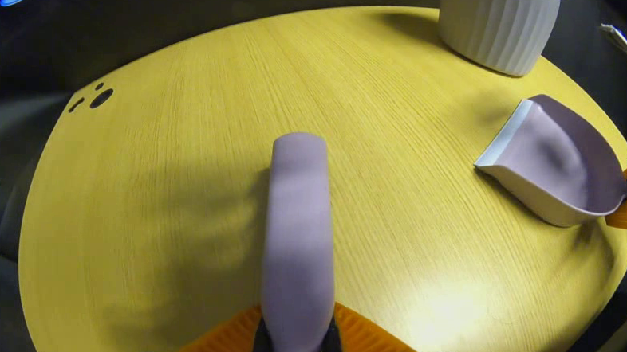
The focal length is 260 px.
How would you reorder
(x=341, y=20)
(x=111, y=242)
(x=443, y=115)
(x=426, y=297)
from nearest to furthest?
(x=426, y=297)
(x=111, y=242)
(x=443, y=115)
(x=341, y=20)

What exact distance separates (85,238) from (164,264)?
4.78 inches

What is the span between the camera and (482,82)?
0.984 feet

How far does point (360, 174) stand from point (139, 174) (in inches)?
9.02

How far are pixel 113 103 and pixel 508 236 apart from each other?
0.567 meters

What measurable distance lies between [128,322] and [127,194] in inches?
5.91

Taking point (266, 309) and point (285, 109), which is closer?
point (266, 309)

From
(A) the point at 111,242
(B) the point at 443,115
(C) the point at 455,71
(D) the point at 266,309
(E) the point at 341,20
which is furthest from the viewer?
(E) the point at 341,20

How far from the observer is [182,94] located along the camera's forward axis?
0.302m

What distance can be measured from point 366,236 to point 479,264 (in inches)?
4.15

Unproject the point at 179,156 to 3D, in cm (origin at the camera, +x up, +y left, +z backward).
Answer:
(2.5, 14.0, -24.1)

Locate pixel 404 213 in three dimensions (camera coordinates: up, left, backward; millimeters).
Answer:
(-34, -75, -198)

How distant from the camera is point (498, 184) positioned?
0.688ft

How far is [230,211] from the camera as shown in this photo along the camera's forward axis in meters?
0.206

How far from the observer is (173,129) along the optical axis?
0.264 m

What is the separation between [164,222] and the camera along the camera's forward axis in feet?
0.657

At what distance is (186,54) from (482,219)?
0.511 m

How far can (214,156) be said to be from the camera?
0.238 metres

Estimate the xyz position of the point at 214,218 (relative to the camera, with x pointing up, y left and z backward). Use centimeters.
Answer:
(-4.1, 8.4, -20.2)

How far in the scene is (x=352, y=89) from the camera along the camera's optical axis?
0.933ft

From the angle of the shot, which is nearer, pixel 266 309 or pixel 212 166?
pixel 266 309

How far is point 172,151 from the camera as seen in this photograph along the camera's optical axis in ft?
0.804

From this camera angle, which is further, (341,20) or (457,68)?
(341,20)
